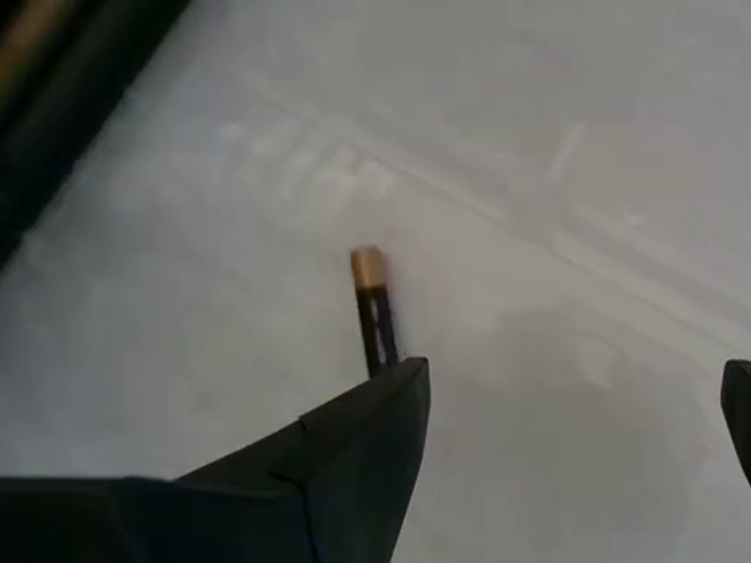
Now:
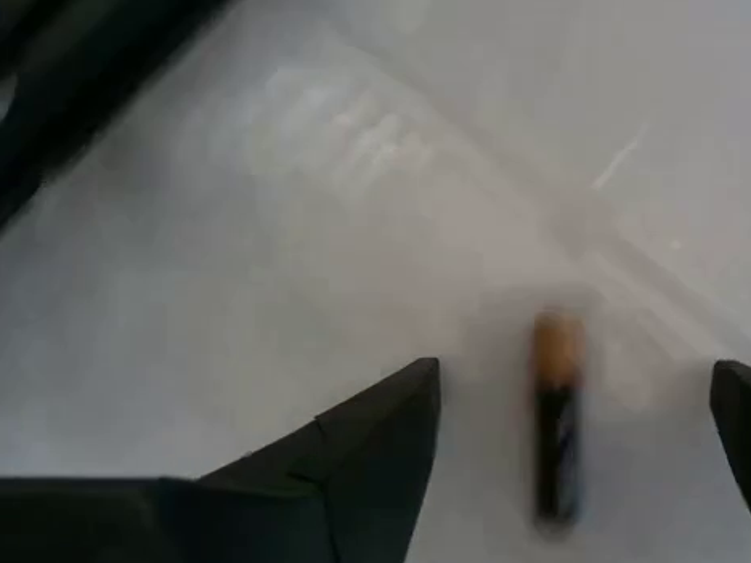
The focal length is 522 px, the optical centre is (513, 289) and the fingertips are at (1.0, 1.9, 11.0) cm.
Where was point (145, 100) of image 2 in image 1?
[86, 171]
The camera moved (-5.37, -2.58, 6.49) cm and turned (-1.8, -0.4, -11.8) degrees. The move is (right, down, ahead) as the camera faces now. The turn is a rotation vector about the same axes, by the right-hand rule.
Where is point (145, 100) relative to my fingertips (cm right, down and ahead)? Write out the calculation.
Same point in image 1: (86, 171)
Lens distortion: too large to triangulate
Estimated depth ≈ 12.7 cm
Right of the camera ≈ -9.1 cm
Down from the camera ≈ -4.7 cm
From the fingertips = (right, down, depth) - fingertips = (-9.1, -4.7, 12.7) - (1.0, 1.9, 11.0) = (-10.1, -6.6, 1.7) cm
Between the fingers? no
